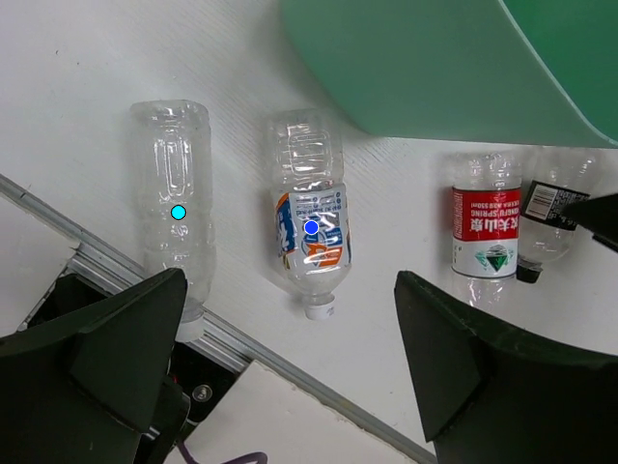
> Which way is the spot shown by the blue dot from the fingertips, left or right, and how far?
Around 0.5 inches to the right.
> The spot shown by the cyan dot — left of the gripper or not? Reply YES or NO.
YES
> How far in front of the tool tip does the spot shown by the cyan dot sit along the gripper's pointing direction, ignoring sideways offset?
5.7 inches or so.
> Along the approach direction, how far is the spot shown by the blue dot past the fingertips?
The spot shown by the blue dot: 5.2 inches.
